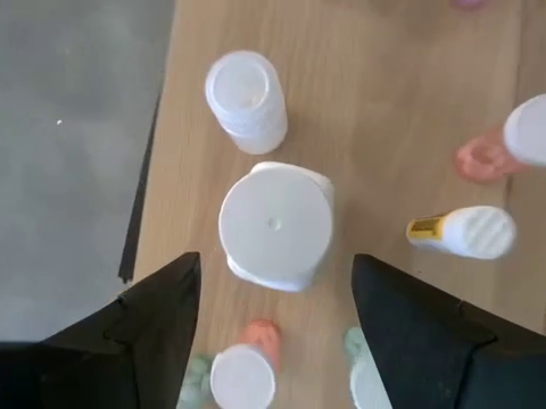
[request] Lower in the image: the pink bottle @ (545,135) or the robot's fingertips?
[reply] the robot's fingertips
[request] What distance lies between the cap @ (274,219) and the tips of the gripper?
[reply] around 1.9 centimeters
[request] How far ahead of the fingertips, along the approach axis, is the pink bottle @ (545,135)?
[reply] around 3.7 centimeters
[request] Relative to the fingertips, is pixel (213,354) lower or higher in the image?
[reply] lower
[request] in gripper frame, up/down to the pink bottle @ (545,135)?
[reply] 3.5 centimeters up
